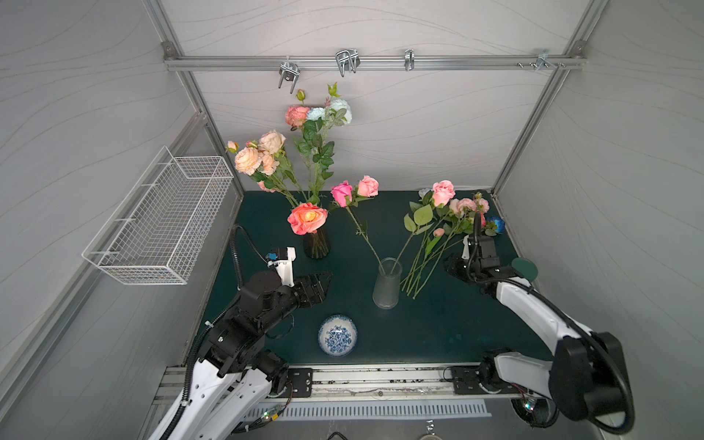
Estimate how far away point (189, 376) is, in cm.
43.8
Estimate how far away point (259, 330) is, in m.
0.50
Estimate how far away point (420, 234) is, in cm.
72.2
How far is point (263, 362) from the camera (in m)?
0.66
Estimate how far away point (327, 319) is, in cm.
81.7
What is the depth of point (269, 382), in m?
0.62
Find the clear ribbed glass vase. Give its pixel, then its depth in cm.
(387, 286), 85.6 cm
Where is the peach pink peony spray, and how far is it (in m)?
(261, 158), 0.721 m
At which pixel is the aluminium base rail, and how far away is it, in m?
(330, 382), 0.763 m
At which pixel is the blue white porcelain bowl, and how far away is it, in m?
(337, 335), 0.828 m
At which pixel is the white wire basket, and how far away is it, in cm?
(183, 193), 78.8 cm
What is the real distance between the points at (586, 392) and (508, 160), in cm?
94.0
